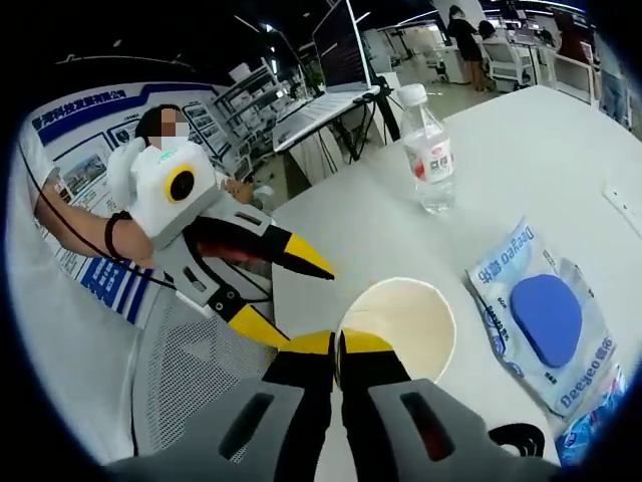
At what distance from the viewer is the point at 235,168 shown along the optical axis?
135.19 inches

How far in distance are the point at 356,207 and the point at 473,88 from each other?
377.0 centimetres

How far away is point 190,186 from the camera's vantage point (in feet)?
0.406

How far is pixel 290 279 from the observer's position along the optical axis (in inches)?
12.99

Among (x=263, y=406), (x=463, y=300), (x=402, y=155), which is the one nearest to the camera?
(x=263, y=406)

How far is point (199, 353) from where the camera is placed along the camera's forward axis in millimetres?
196

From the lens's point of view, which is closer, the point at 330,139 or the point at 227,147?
the point at 330,139

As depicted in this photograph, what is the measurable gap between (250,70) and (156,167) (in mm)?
5362

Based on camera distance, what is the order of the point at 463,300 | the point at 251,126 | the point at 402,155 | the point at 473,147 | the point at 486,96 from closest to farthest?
the point at 463,300 < the point at 473,147 < the point at 402,155 < the point at 486,96 < the point at 251,126

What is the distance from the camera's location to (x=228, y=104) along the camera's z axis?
3891 mm

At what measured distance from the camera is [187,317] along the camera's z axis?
21.6cm

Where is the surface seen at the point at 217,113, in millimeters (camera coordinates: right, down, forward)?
(-2574, -2785, 3771)

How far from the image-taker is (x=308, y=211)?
0.441 metres

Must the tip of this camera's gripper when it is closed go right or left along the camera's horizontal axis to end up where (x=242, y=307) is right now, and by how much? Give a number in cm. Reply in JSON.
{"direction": "left", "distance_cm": 6.9}

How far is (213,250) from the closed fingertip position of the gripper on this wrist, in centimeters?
14.6

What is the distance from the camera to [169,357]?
0.553 ft

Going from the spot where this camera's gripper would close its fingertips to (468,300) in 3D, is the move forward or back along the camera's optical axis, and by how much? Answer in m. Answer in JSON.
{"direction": "forward", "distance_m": 0.052}

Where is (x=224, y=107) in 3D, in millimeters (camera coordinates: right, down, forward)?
(-2494, -3021, 3899)

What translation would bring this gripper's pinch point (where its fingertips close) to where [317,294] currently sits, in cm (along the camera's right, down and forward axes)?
(-2.8, 2.6, 15.7)

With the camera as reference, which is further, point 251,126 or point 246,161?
point 251,126

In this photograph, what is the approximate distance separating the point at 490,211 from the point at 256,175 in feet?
13.385

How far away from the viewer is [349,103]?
37.3 cm

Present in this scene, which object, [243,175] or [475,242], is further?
[243,175]

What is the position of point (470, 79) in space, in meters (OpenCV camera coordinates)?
(2.312, -2.548, 2.155)

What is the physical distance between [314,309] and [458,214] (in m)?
0.238

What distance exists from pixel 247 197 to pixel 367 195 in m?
0.605

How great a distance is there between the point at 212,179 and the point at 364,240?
22.5cm
